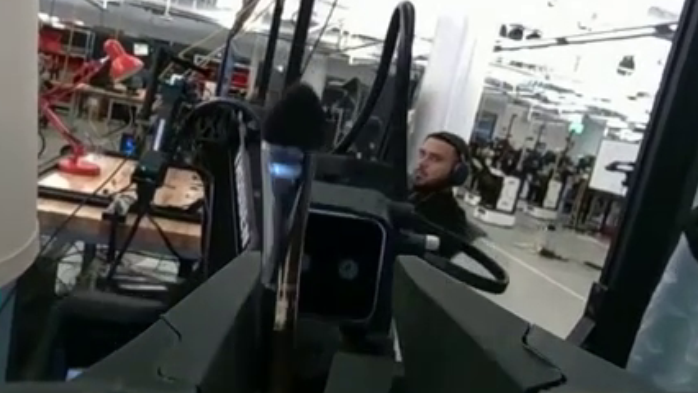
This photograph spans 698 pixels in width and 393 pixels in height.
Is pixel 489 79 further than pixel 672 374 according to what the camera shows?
Yes

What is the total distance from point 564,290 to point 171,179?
372.4 cm

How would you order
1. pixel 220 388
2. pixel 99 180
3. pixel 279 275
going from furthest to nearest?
1. pixel 99 180
2. pixel 279 275
3. pixel 220 388

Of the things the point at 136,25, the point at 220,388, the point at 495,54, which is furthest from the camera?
the point at 495,54

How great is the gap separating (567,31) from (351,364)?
5.431 m

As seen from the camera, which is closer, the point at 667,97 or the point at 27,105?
the point at 27,105

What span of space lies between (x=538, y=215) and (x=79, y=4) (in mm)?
4870

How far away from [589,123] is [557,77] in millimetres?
547

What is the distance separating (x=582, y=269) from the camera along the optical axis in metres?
5.261

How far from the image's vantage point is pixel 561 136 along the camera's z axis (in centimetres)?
540.5

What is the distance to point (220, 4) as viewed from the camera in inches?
186.83

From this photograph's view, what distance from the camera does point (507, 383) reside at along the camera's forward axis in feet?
0.219

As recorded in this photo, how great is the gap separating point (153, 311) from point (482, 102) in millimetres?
5531

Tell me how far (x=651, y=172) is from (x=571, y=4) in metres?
5.056

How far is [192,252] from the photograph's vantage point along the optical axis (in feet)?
4.611

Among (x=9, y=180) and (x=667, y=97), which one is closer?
(x=9, y=180)

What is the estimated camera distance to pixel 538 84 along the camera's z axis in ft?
17.441

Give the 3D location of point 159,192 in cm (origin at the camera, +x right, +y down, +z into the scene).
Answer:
(-60.1, -1.3, 162.6)

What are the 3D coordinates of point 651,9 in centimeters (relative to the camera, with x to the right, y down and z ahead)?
(258.4, -162.0, 482.5)

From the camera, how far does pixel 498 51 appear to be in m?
5.282

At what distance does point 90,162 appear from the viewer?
1.858 m

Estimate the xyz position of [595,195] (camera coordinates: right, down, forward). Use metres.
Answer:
(2.354, -0.011, 5.390)

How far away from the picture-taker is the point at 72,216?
4.327 feet
